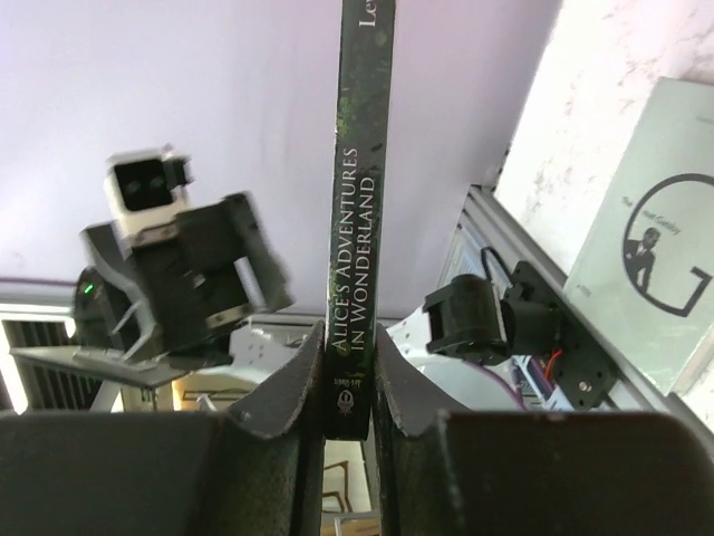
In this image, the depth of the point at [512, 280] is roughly 57.4 cm.
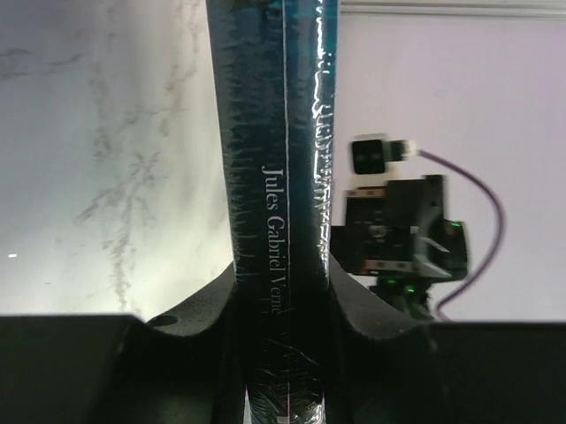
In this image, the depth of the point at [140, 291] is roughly 26.0 cm.
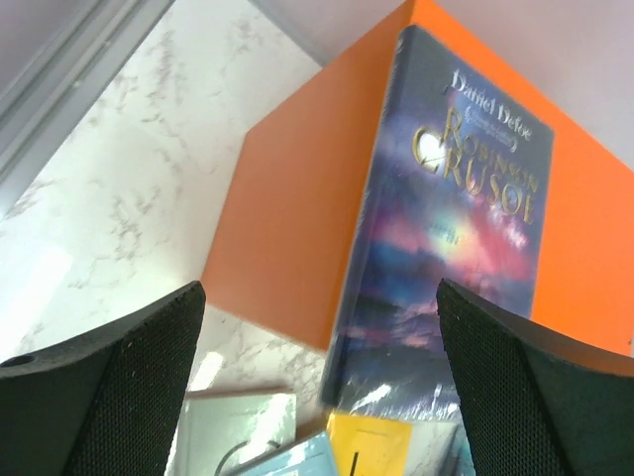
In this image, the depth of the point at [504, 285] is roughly 25.5 cm.
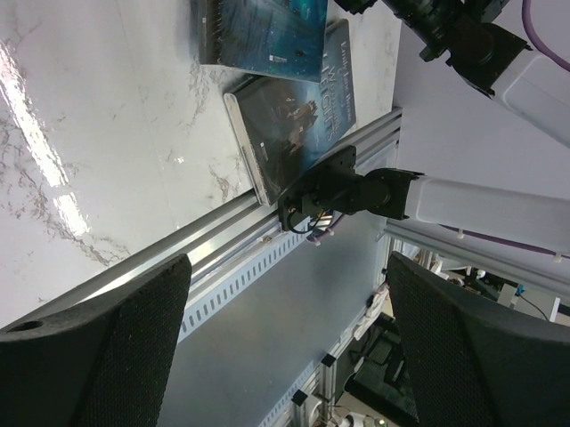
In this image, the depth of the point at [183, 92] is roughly 31.5 cm.
